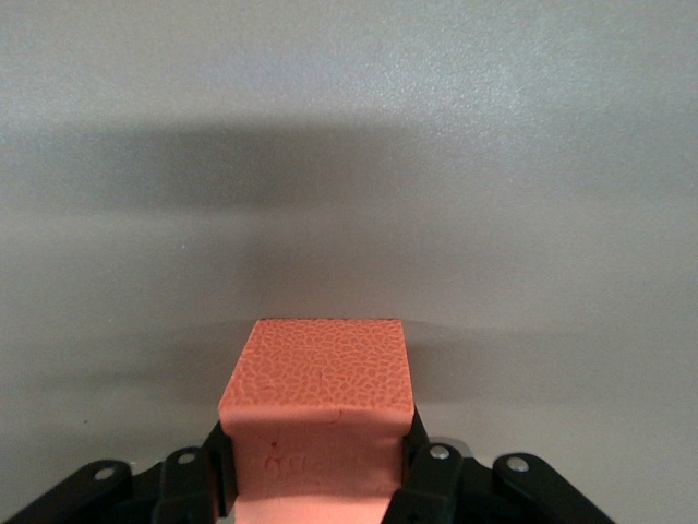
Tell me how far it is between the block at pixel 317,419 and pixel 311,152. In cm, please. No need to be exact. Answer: 9
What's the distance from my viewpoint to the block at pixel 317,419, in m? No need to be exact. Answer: 0.12
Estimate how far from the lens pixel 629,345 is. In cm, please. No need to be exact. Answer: 17
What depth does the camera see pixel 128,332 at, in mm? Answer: 176
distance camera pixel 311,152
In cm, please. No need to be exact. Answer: 15
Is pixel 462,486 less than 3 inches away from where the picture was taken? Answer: No.
